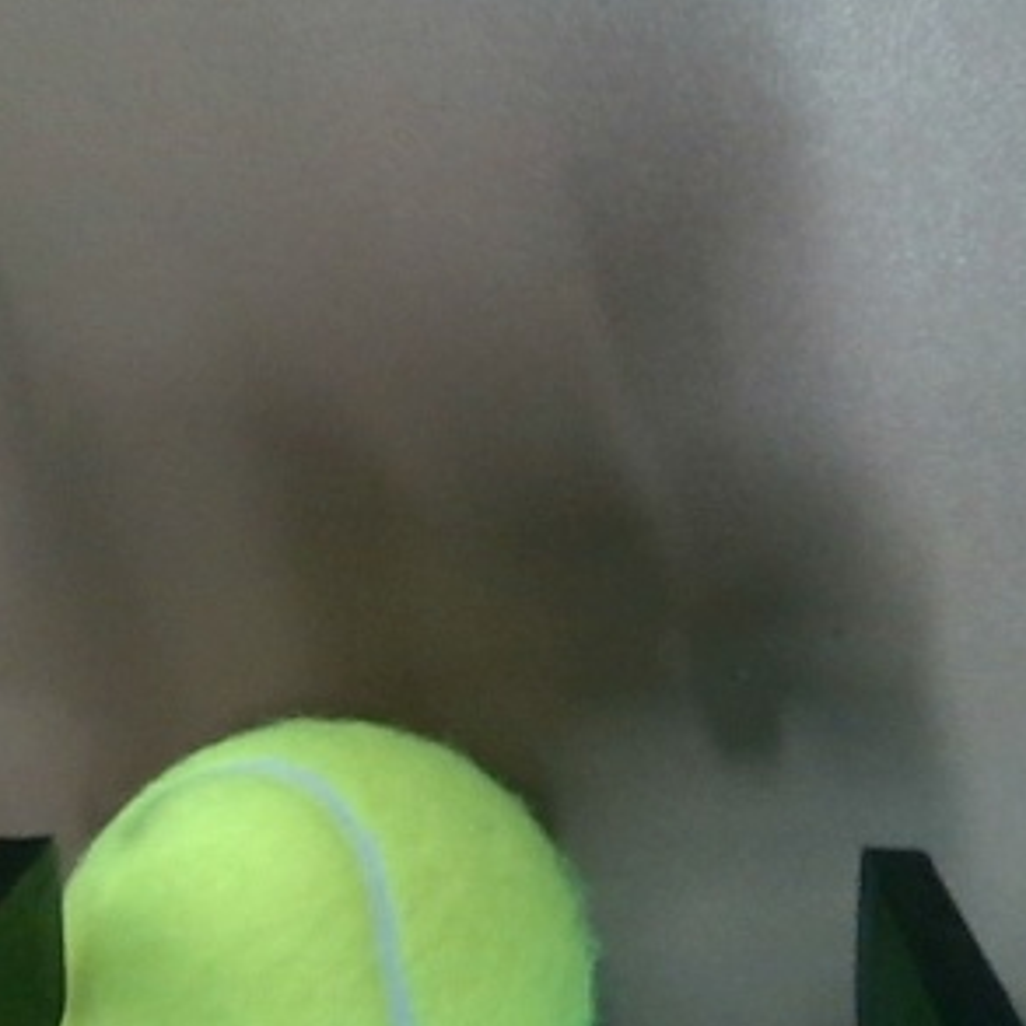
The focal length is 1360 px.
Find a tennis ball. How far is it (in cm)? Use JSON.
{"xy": [323, 933], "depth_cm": 15.0}
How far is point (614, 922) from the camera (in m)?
0.199
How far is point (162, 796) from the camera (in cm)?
16.3
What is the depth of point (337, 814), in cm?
15.8
